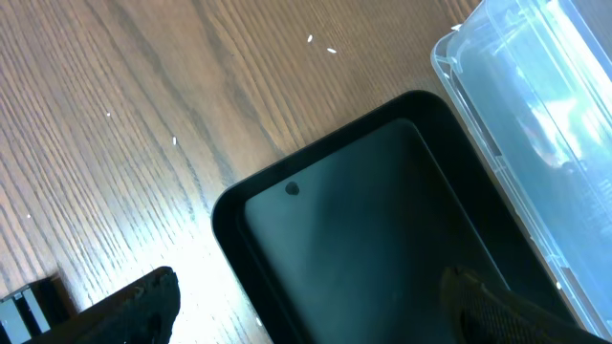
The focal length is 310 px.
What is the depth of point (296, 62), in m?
0.266
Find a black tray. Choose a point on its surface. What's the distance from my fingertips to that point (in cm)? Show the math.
Where the fingertips would meet: pixel (305, 283), depth ≈ 9.5 cm
Black tray: pixel (342, 227), depth ≈ 25.2 cm
Forward = object depth − fingertip depth = 25.2 − 9.5 = 15.7 cm
Right of the fingertips ≈ 2.9 cm
Down from the fingertips ≈ 1.1 cm
Total distance = √(forward² + right² + down²) = √(15.7² + 2.9² + 1.1²) = 16.0 cm
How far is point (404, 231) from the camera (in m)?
0.255
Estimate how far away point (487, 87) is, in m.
0.269
